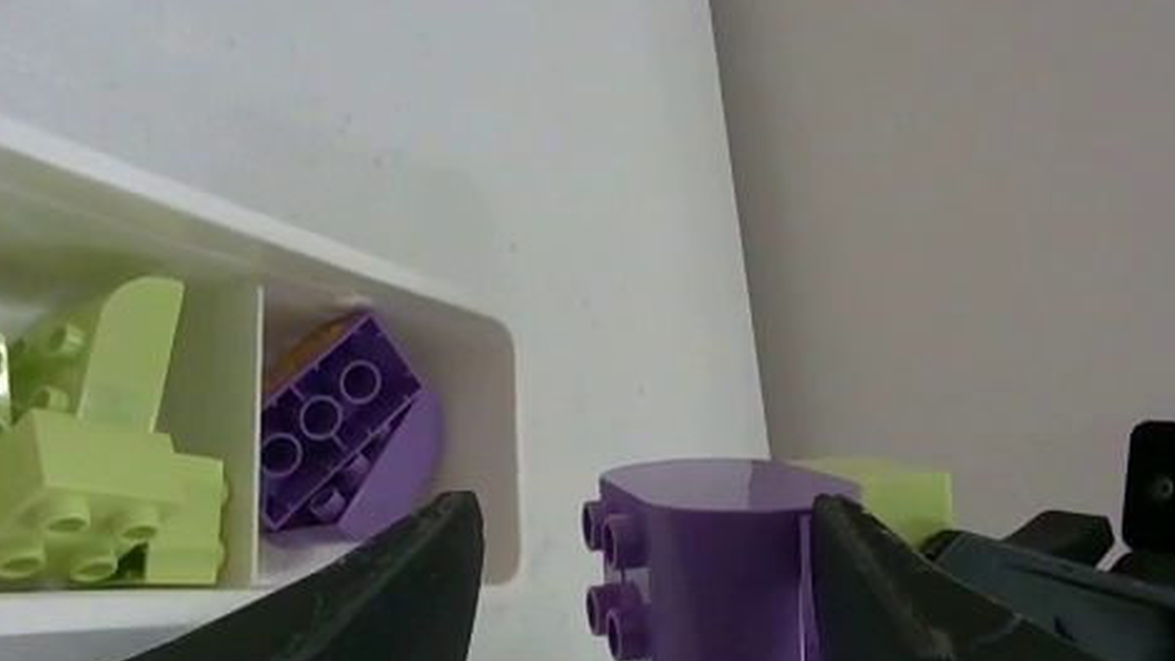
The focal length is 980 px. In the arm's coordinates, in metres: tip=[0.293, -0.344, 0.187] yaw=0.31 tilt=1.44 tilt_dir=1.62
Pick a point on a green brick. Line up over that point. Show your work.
Green brick: at (71, 491)
Where the gripper would land: (158, 589)
Gap right in the picture ≈ -0.018 m
Gap up in the picture ≈ 0.017 m
Picture right, in the arm's axes = (cos(yaw), sin(yaw)) = (cos(0.31), sin(0.31)) = (0.952, 0.305)
Picture up, in the arm's axes = (-sin(yaw), cos(yaw)) = (-0.305, 0.952)
Move = gap right * picture right + gap up * picture up = -0.018 * (0.952, 0.305) + 0.017 * (-0.305, 0.952) = (-0.022, 0.011) m
Goal = tip + move = (0.293, -0.344) + (-0.022, 0.011) = (0.271, -0.333) m
Length of the move = sqrt((-0.022)^2 + 0.011^2) = 0.025 m
Lined up to begin with (within 0.02 m)? 0.025 >= 0.02, so no
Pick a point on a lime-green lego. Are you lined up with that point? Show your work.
Lime-green lego: at (93, 361)
Where the gripper would land: (158, 589)
Gap right in the picture ≈ -0.010 m
Gap up in the picture ≈ 0.053 m
Picture right, in the arm's axes = (cos(yaw), sin(yaw)) = (cos(0.31), sin(0.31)) = (0.952, 0.305)
Picture up, in the arm's axes = (-sin(yaw), cos(yaw)) = (-0.305, 0.952)
Move = gap right * picture right + gap up * picture up = -0.010 * (0.952, 0.305) + 0.053 * (-0.305, 0.952) = (-0.026, 0.047) m
Goal = tip + move = (0.293, -0.344) + (-0.026, 0.047) = (0.267, -0.297) m
Length of the move = sqrt((-0.026)^2 + 0.047^2) = 0.054 m
Lined up (within 0.02 m)? 0.054 >= 0.02, so no
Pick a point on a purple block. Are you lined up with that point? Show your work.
Purple block: at (344, 386)
Where the gripper would land: (158, 589)
Gap right in the picture ≈ 0.071 m
Gap up in the picture ≈ 0.079 m
Picture right, in the arm's axes = (cos(yaw), sin(yaw)) = (cos(0.31), sin(0.31)) = (0.952, 0.305)
Picture up, in the arm's axes = (-sin(yaw), cos(yaw)) = (-0.305, 0.952)
Move = gap right * picture right + gap up * picture up = 0.071 * (0.952, 0.305) + 0.079 * (-0.305, 0.952) = (0.043, 0.097) m
Goal = tip + move = (0.293, -0.344) + (0.043, 0.097) = (0.336, -0.247) m
Length of the move = sqrt(0.043^2 + 0.097^2) = 0.106 m
Lined up (within 0.02 m)? 0.106 >= 0.02, so no
